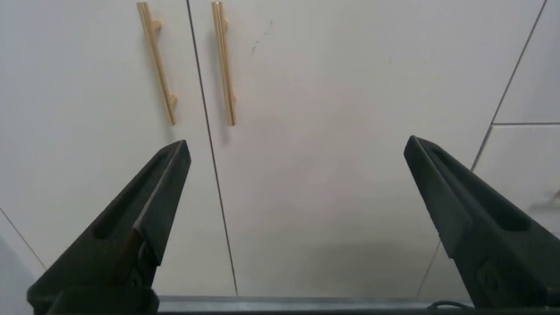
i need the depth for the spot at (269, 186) 18.6 inches
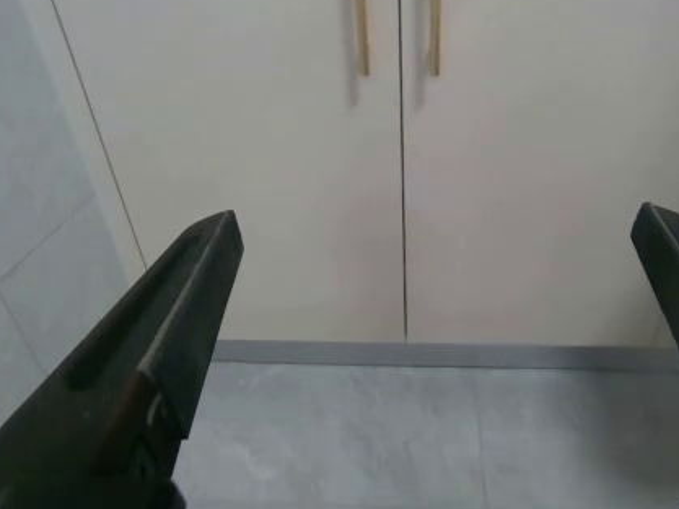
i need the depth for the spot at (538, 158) 26.2 inches
